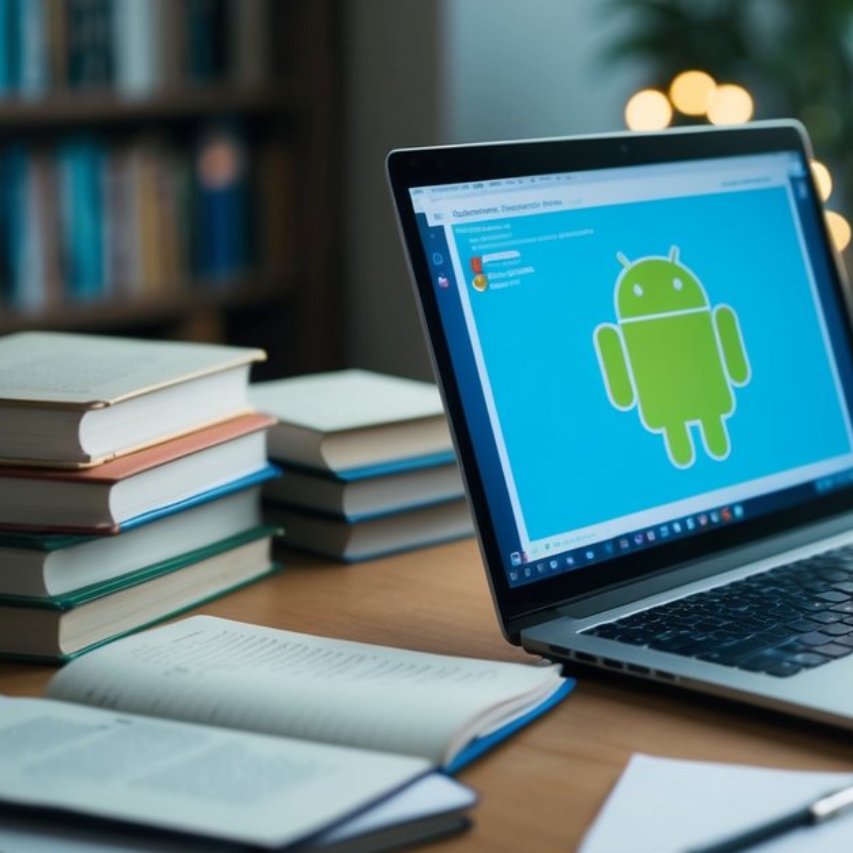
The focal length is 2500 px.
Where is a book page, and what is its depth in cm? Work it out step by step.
Pixel: (304, 686)
Edges: (61, 671), (547, 695)
Apparent size = sqrt((547 - 61)**2 + (695 - 671)**2) = 487 px
True size ~ 22.7 cm
Depth = focal length * true size / apparent size = 2500 * 22.7 / 487 = 116.5 cm
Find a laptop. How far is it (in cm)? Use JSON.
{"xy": [706, 439], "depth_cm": 140.2}
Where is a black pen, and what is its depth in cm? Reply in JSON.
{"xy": [777, 826], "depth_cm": 105.1}
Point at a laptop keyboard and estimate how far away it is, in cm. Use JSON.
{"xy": [803, 609], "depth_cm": 130.0}
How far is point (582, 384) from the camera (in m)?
1.33
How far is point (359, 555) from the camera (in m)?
1.46
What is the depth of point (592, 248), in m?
1.37
